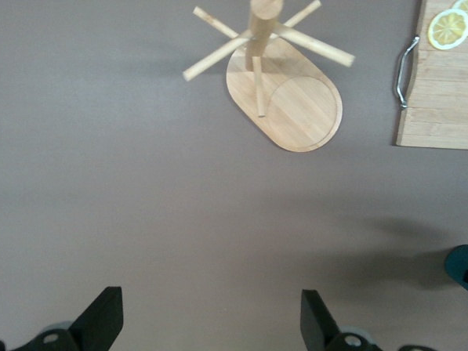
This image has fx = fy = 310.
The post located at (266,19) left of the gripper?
no

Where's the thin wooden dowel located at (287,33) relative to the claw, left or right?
Easy: right.

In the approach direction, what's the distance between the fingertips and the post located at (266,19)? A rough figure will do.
Something like 9 cm.

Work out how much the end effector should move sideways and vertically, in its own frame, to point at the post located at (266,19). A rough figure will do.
Aligning the claw with the post located at (266,19) in the tool frame takes 4 cm to the right and 19 cm up.

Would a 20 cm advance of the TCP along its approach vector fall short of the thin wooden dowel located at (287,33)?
no

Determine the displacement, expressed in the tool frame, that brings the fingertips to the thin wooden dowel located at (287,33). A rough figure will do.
It's 6 cm to the right, 19 cm up and 12 cm forward in the gripper's frame.

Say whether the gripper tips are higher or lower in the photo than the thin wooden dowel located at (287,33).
The gripper tips are lower in the photo.

